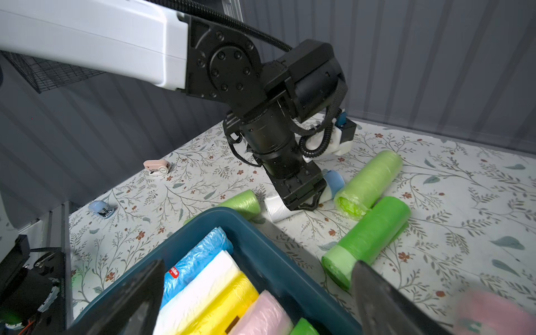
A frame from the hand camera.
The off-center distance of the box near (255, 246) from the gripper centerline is 0.8 cm to the left.
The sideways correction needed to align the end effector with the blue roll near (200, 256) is 8.9 cm to the left.
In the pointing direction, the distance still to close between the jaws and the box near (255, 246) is 13.2 cm.
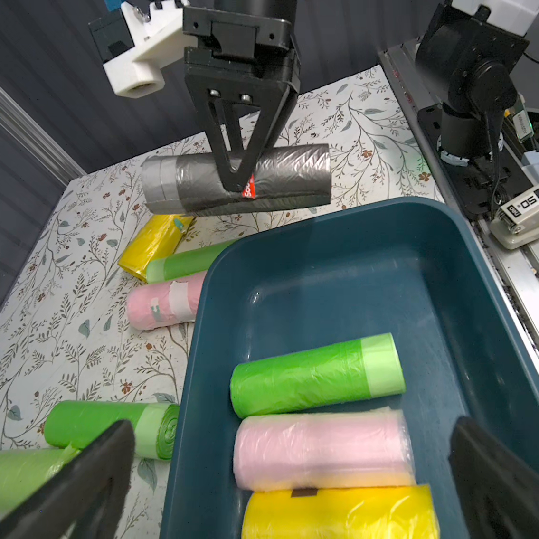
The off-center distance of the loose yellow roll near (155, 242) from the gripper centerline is 18.3 cm to the left.
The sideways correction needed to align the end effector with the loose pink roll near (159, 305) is 14.7 cm to the left.
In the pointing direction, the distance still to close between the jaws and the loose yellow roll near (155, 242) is 33.2 cm.
